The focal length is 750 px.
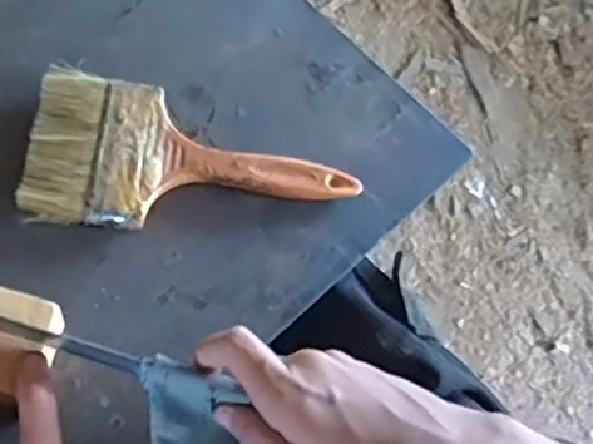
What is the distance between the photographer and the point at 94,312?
0.392m

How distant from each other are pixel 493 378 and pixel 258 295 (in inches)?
36.54

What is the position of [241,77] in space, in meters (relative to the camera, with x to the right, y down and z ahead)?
(-0.036, -0.090, 0.469)

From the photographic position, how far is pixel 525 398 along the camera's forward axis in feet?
4.154

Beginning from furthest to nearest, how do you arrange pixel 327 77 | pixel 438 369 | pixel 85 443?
1. pixel 327 77
2. pixel 438 369
3. pixel 85 443

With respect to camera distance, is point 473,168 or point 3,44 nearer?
point 3,44

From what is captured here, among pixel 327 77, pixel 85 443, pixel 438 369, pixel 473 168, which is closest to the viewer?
pixel 85 443

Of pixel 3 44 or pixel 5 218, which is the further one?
pixel 3 44

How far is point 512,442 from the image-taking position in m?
0.318

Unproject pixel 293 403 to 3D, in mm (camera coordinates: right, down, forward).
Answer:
(-2, 74, 309)

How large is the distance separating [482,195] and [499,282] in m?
0.166

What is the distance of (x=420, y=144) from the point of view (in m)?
0.476

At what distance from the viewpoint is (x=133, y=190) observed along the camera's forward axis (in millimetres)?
409

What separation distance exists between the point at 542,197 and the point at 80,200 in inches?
45.21

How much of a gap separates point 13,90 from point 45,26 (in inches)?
2.04

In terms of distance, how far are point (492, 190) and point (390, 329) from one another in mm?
1016

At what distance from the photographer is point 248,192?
1.438 feet

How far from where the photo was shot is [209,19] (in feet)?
1.585

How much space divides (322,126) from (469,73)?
1101 mm

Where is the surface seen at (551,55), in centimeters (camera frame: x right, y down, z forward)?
(46.8, -31.3, 155.6)

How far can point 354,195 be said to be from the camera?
0.451 metres

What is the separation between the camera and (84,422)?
370mm

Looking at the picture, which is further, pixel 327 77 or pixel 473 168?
pixel 473 168
